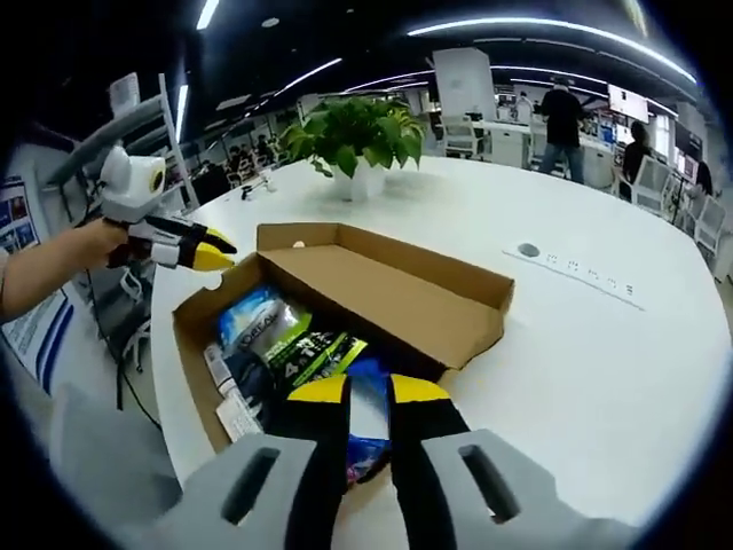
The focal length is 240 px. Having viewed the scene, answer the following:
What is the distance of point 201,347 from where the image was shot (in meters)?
0.253

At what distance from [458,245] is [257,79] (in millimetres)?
6039

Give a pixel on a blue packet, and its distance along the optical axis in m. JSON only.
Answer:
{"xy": [257, 315], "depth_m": 0.288}

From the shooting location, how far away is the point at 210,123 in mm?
4468

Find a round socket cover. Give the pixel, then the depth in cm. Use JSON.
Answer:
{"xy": [528, 249], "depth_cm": 34.9}

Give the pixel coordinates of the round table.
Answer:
[596, 367]

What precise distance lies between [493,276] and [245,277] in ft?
1.050

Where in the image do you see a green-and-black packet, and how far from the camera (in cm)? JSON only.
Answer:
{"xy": [315, 350], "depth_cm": 20.4}

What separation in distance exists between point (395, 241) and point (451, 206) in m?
0.262

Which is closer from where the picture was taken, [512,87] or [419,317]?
[419,317]

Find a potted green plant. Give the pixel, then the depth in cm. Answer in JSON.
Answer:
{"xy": [356, 132], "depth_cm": 49.3}

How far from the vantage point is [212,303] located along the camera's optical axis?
0.913 ft

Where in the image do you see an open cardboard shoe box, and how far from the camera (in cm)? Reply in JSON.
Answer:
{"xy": [344, 235], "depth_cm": 40.8}

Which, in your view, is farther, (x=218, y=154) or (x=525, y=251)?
(x=218, y=154)

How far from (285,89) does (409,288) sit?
689.8cm

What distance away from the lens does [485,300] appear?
10.22 inches

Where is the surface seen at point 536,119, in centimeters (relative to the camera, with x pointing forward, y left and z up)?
(312.3, -329.6, 294.6)

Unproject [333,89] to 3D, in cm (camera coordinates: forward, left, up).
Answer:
(495.2, 86.6, 471.7)

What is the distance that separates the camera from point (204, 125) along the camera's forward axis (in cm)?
439.8

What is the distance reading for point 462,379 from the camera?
209 millimetres

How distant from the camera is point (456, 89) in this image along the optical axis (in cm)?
383.0

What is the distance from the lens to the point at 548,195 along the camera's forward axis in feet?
1.685
